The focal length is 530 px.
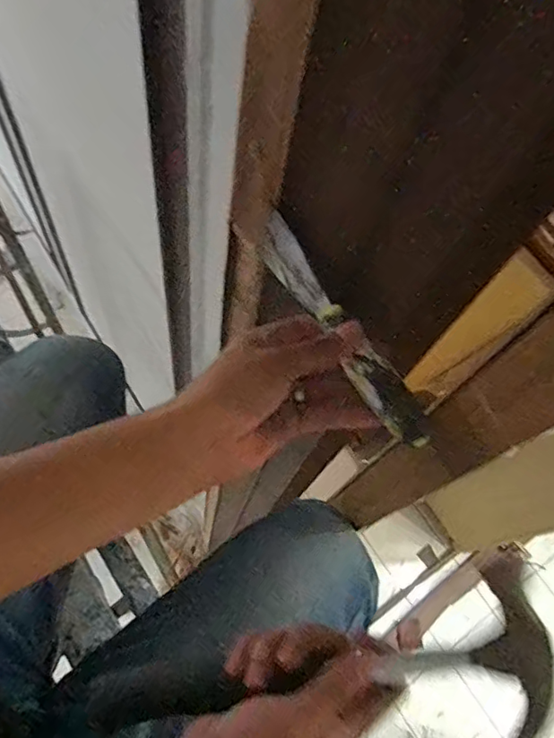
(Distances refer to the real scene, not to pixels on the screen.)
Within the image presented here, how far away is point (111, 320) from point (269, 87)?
2190 mm

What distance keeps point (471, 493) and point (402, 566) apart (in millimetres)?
689

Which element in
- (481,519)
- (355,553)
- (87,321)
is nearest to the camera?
(355,553)

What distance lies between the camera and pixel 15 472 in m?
0.296

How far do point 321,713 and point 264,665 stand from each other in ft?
0.142

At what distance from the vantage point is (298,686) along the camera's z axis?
12.47 inches

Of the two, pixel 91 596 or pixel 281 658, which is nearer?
pixel 281 658

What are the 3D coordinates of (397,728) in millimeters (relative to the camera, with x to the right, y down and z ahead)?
(499, 1490, 2209)

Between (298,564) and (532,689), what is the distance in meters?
0.228

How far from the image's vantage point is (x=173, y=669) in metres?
0.432

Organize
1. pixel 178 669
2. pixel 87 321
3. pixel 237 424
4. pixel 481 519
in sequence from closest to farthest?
pixel 237 424
pixel 178 669
pixel 481 519
pixel 87 321

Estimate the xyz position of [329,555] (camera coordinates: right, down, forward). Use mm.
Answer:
(49, 176, 503)

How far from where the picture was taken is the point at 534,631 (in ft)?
1.014

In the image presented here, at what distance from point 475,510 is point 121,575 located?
1.643m

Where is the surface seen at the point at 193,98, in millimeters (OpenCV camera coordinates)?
(-71, -230, 452)

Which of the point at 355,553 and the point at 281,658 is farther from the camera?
the point at 355,553

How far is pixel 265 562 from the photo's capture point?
496 millimetres

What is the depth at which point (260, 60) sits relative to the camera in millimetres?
282

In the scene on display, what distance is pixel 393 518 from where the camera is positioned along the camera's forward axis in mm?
2389

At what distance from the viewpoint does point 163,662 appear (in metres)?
0.437

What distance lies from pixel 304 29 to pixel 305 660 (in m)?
0.352

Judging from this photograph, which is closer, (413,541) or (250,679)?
(250,679)

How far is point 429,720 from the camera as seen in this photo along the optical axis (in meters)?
2.391
